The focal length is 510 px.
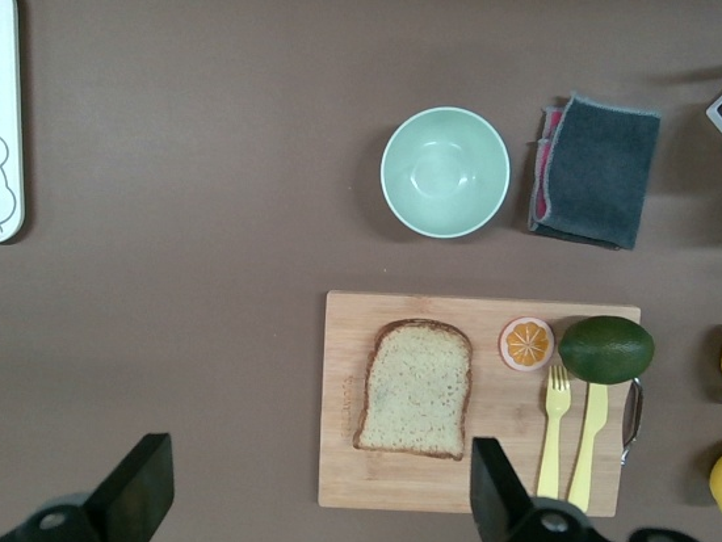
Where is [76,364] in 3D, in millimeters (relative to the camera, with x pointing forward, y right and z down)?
(546, -307, 101)

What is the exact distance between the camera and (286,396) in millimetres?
552

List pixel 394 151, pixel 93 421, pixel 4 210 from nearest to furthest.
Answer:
pixel 394 151 < pixel 4 210 < pixel 93 421

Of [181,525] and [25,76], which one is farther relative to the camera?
[181,525]

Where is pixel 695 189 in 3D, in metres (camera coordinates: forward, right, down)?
(0.525, 0.349, -0.085)

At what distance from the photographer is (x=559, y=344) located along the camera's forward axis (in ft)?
1.658

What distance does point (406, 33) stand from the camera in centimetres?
50.3

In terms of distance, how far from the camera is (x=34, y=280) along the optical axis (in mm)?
534

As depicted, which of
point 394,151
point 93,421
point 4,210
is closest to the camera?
point 394,151

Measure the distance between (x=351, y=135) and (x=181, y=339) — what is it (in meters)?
0.280

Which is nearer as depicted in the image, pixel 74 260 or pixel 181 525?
pixel 74 260

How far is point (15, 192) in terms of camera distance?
516 mm

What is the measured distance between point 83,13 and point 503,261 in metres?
0.495

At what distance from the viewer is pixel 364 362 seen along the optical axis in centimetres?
53.4

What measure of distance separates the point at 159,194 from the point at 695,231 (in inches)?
22.12

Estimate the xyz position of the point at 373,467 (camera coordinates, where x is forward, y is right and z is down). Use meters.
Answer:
(0.551, 0.014, 0.213)

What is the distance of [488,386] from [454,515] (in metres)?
0.159

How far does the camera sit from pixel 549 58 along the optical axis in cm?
50.7

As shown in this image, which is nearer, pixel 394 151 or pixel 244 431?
pixel 394 151

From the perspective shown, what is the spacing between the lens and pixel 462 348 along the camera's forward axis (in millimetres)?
529

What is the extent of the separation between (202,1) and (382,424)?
0.470m

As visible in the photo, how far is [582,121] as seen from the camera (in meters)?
0.500

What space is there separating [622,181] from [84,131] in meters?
0.548
